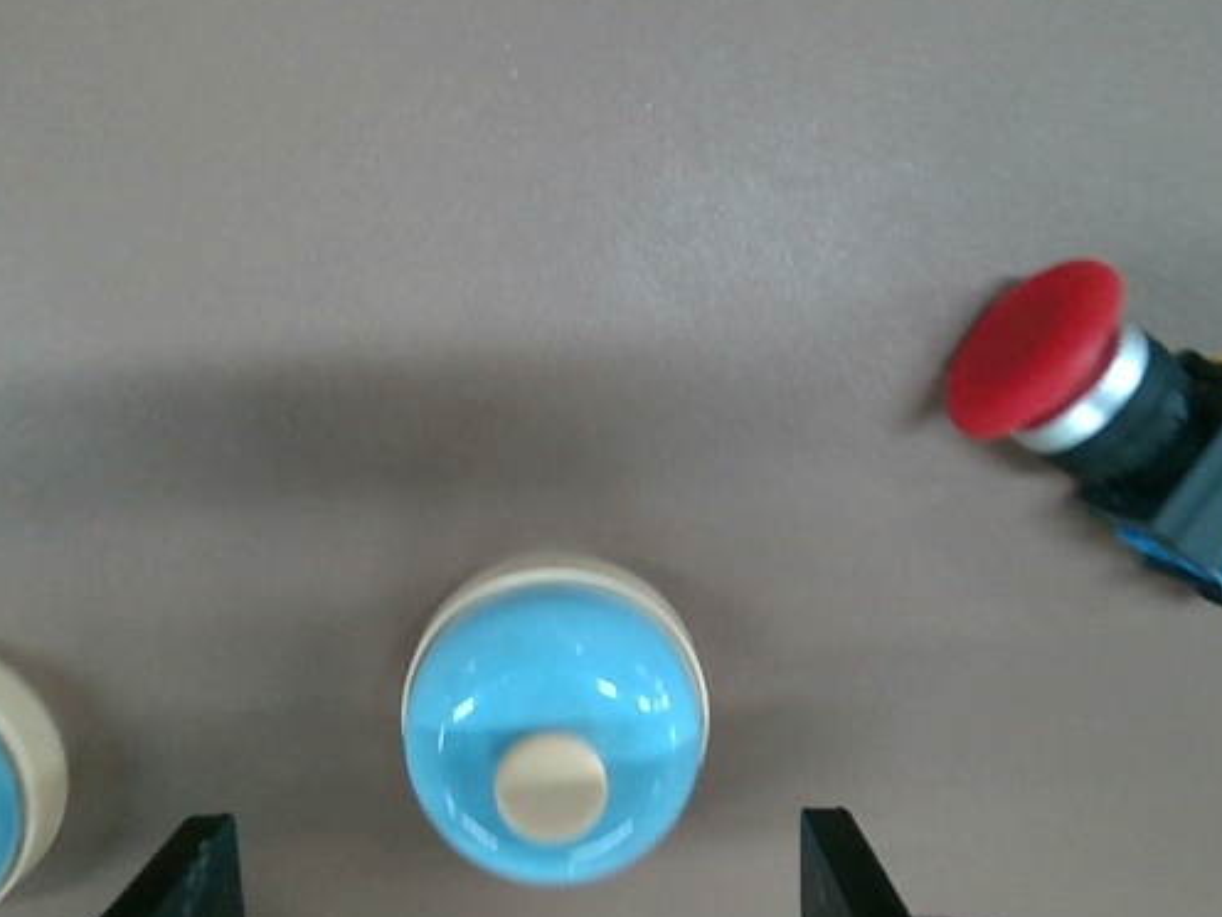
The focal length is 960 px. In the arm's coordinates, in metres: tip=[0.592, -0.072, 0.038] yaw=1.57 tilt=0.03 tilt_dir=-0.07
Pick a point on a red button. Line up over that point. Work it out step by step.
Red button: at (1038, 348)
Going straight down, the gripper lands at: (520, 820)
Gap right in the picture ≈ 0.091 m
Gap up in the picture ≈ 0.081 m
Picture right, in the arm's axes = (cos(yaw), sin(yaw)) = (cos(1.57), sin(1.57)) = (0.001, 1.000)
Picture up, in the arm's axes = (-sin(yaw), cos(yaw)) = (-1.000, 0.001)
Move = gap right × picture right + gap up × picture up = 0.091 × (0.001, 1.000) + 0.081 × (-1.000, 0.001) = (-0.081, 0.091) m
Target = tip + move = (0.592, -0.072) + (-0.081, 0.091) = (0.511, 0.019) m
Distance to move = √((-0.081)² + 0.091²) = 0.122 m
Lined up before the move (within 0.02 m)? 0.122 ≥ 0.02, so no
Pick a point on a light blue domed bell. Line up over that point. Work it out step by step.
Light blue domed bell: at (558, 698)
Going straight down, the gripper lands at: (520, 820)
Gap right in the picture ≈ 0.007 m
Gap up in the picture ≈ 0.020 m
Picture right, in the arm's axes = (cos(yaw), sin(yaw)) = (cos(1.57), sin(1.57)) = (0.001, 1.000)
Picture up, in the arm's axes = (-sin(yaw), cos(yaw)) = (-1.000, 0.001)
Move = gap right × picture right + gap up × picture up = 0.007 × (0.001, 1.000) + 0.020 × (-1.000, 0.001) = (-0.020, 0.007) m
Target = tip + move = (0.592, -0.072) + (-0.020, 0.007) = (0.572, -0.065) m
Distance to move = √((-0.020)² + 0.007²) = 0.021 m
Lined up before the move (within 0.02 m)? 0.021 ≥ 0.02, so no
